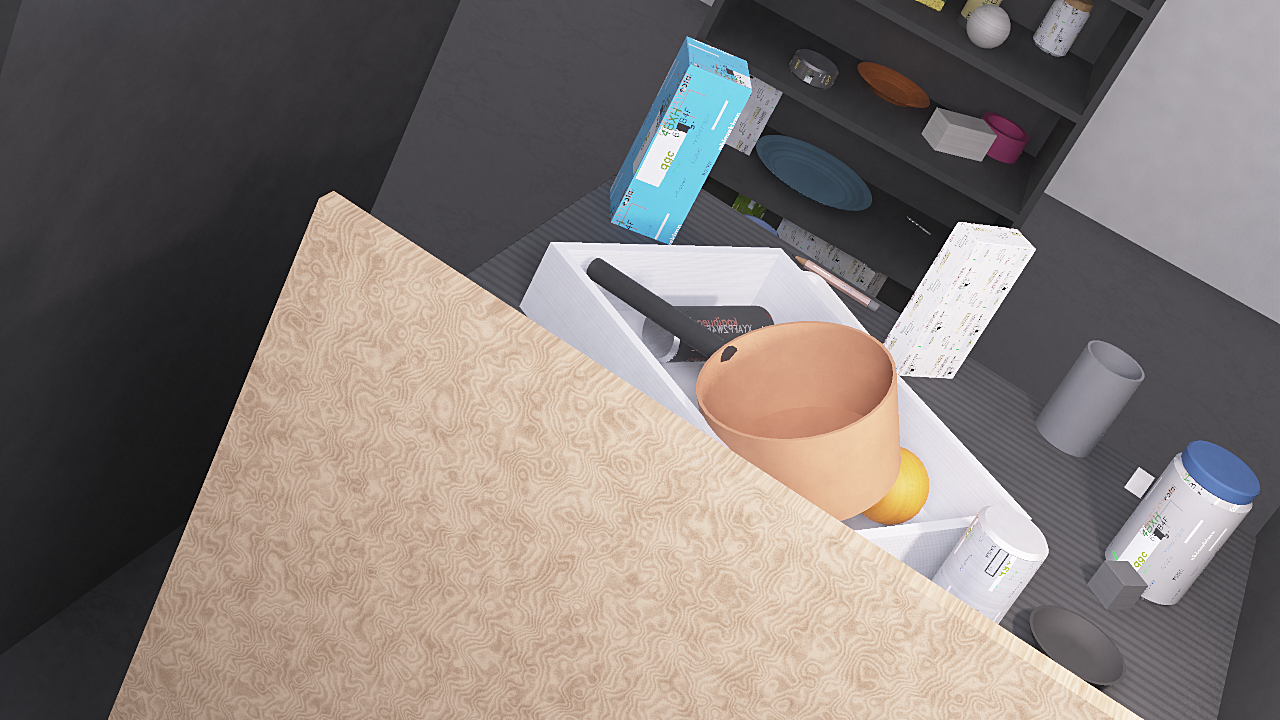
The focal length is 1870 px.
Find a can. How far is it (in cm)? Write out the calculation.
Pixel: (993, 561)
Opposite edges: (961, 537), (1027, 582)
Size in the image = sqrt((1027 - 961)^2 + (582 - 537)^2) = 80 px
True size ≈ 6.5 cm
Depth = focal length * true size / size in the image = 1870 * 6.5 / 80 = 151.9 cm
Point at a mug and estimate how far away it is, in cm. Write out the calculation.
Pixel: (1089, 398)
Opposite edges: (1056, 447), (1122, 351)
Size in the image = sqrt((1122 - 1056)^2 + (447 - 351)^2) = 116 px
True size ≈ 12.6 cm
Depth = focal length * true size / size in the image = 1870 * 12.6 / 116 = 203.1 cm
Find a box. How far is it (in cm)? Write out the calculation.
Pixel: (679, 141)
Opposite edges: (636, 231), (725, 52)
Size in the image = sqrt((725 - 636)^2 + (231 - 52)^2) = 200 px
True size ≈ 20.7 cm
Depth = focal length * true size / size in the image = 1870 * 20.7 / 200 = 193.5 cm
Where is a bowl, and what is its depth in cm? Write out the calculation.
Pixel: (1077, 645)
Opposite edges: (1031, 614), (1124, 675)
Size in the image = sqrt((1124 - 1031)^2 + (675 - 614)^2) = 111 px
True size ≈ 9.6 cm
Depth = focal length * true size / size in the image = 1870 * 9.6 / 111 = 161.7 cm
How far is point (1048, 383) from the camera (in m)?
3.80
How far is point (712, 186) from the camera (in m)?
3.74
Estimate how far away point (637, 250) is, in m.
1.76
